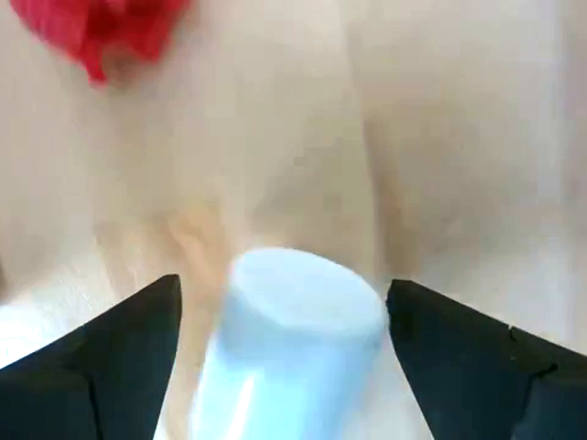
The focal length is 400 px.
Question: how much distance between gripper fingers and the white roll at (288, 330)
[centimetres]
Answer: 1.7 centimetres

